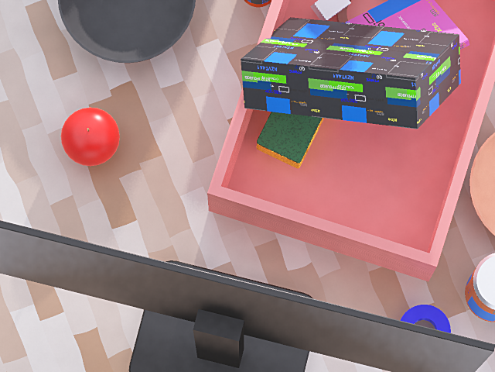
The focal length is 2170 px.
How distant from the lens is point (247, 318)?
2501 mm

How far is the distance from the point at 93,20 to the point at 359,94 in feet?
1.394

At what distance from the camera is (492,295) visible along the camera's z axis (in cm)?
269.6

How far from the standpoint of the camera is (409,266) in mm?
2753

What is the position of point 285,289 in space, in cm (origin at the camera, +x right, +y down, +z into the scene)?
(4.9, 13.3, 279.7)

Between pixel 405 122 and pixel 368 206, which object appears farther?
pixel 368 206

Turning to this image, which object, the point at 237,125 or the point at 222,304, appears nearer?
the point at 222,304

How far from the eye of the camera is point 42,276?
8.510 ft

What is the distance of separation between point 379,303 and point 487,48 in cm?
37.0

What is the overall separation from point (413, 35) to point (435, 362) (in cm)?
46.6

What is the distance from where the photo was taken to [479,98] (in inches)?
107.69

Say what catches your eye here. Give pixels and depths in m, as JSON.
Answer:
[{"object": "box", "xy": [352, 72], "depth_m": 2.631}]

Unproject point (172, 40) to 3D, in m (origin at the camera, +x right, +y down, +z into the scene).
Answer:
(-0.098, -0.189, 2.832)

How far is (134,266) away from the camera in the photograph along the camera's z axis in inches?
91.92

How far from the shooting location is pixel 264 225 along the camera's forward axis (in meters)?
2.801

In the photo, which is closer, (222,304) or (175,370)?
(222,304)

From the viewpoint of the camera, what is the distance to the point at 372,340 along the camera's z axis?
2425 mm

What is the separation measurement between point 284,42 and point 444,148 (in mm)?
272
